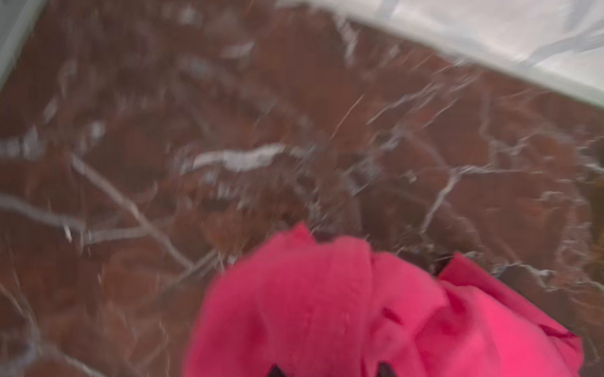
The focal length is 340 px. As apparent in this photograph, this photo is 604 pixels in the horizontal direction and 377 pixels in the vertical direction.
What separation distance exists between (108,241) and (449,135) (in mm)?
356

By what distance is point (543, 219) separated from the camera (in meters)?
0.362

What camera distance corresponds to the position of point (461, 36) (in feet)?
1.385

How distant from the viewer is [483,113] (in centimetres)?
38.4

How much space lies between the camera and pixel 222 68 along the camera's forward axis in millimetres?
359

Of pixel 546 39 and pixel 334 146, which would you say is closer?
pixel 334 146

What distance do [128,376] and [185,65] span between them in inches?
10.61

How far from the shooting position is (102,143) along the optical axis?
12.94 inches

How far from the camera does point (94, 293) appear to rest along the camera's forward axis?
0.983ft

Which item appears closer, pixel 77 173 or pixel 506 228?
pixel 77 173

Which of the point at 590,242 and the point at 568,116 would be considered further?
the point at 568,116

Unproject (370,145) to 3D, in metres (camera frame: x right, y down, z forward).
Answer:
(0.075, -0.043, 0.359)

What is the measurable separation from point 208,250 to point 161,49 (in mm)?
196

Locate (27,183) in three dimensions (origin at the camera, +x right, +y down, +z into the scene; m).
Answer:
(-0.234, -0.004, 0.314)

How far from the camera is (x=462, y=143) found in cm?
37.2

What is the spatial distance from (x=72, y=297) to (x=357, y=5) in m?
0.400

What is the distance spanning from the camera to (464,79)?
391mm

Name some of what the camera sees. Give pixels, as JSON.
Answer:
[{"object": "pink t-shirt", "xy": [425, 350]}]
